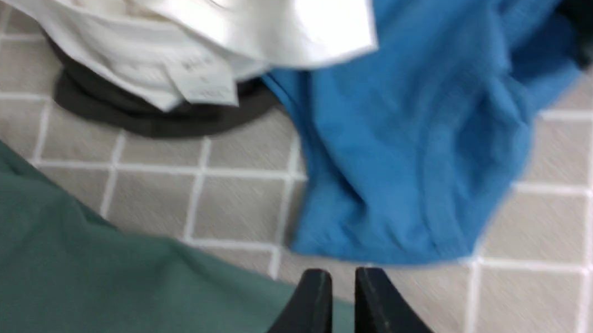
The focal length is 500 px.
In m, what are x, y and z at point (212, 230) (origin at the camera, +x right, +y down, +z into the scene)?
(-0.041, 0.032, 0.250)

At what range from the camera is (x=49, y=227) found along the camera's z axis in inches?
10.18

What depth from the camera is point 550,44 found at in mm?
214

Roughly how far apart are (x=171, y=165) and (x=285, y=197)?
6.3 centimetres

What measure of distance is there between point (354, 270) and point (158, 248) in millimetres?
98

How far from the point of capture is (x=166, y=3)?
0.20 metres

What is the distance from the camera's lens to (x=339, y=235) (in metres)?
0.23

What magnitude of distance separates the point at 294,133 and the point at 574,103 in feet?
0.43

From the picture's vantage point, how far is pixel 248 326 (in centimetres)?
23.3

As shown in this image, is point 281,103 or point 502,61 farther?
point 281,103

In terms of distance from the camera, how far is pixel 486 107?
212mm

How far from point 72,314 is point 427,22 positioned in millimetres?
217

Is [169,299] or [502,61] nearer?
[502,61]

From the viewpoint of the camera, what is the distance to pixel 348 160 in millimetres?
221

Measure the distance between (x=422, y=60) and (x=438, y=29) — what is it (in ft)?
0.05

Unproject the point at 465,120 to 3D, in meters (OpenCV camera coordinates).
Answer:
(0.074, -0.020, 0.217)

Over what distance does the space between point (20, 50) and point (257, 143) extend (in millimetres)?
165

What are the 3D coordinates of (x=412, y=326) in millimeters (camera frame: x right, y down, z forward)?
(20, 28, 85)

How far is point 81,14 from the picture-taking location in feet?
0.69

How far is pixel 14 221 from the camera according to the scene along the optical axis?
0.826 feet

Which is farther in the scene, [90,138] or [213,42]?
[90,138]
